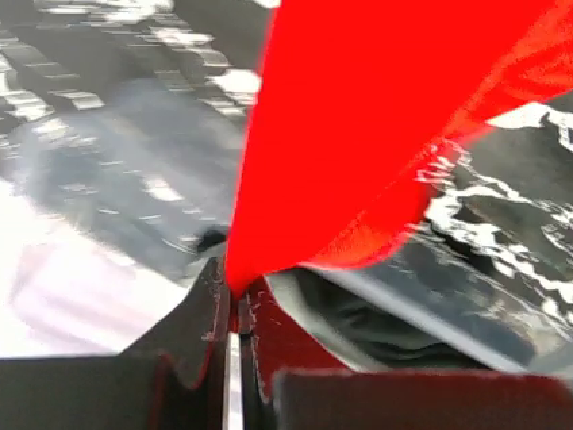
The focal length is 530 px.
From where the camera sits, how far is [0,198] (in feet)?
1.49

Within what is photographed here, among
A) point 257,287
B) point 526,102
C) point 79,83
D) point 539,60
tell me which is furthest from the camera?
point 79,83

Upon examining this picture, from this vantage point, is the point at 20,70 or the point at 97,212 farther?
the point at 97,212

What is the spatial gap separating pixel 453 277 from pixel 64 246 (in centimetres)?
33.5

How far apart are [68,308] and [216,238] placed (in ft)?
0.52

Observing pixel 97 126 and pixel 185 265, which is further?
pixel 185 265

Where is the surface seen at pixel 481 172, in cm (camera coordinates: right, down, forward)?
(11.3, -2.5, 31.5)

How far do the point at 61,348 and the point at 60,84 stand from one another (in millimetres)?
233

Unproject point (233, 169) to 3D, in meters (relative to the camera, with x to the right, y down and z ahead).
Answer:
(-0.037, -0.031, 0.359)

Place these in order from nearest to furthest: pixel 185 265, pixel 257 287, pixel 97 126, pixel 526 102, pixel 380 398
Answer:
pixel 380 398 < pixel 257 287 < pixel 526 102 < pixel 97 126 < pixel 185 265

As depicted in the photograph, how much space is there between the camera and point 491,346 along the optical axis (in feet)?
0.98

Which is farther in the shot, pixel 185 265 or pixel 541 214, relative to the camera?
pixel 185 265

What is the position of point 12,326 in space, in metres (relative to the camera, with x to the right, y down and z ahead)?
(-0.239, 0.098, 0.444)

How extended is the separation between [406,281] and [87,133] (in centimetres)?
24.1

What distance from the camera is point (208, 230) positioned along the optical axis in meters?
0.42

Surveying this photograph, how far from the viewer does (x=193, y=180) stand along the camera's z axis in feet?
1.24

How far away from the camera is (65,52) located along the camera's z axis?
318 millimetres

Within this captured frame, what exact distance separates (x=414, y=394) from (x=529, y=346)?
337 millimetres

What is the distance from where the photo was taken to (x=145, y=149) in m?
0.36

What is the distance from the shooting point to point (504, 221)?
0.34 m

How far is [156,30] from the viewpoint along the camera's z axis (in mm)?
292

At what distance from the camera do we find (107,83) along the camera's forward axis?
329 millimetres

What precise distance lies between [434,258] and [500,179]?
6.4 centimetres
